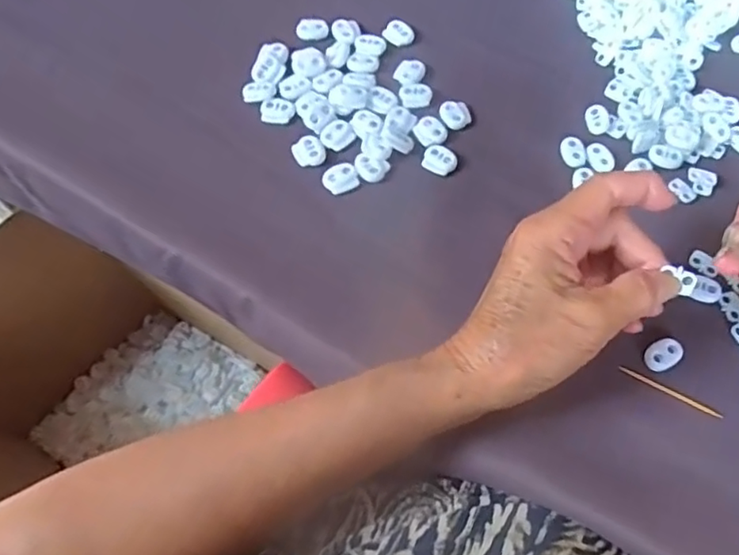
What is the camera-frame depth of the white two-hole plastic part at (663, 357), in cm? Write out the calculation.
Edges: (643, 354), (683, 354)
Physical size across the view ≈ 2.3 cm
Apparent size = 683 − 643 = 40 px
Focal length ≈ 600 px
Distance = focal length × physical size / apparent size = 600 × 2.3 / 40 = 34.5 cm
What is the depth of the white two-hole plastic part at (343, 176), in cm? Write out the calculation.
Edges: (323, 185), (356, 172)
Physical size across the view ≈ 2.3 cm
Apparent size = √((356 − 323)² + (185 − 172)²) = 35 px
Distance = focal length × physical size / apparent size = 600 × 2.3 / 35 = 39.4 cm
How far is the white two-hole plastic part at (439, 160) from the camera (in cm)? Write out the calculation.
Edges: (421, 161), (458, 161)
Physical size across the view ≈ 2.4 cm
Apparent size = 458 − 421 = 37 px
Distance = focal length × physical size / apparent size = 600 × 2.4 / 37 = 38.9 cm
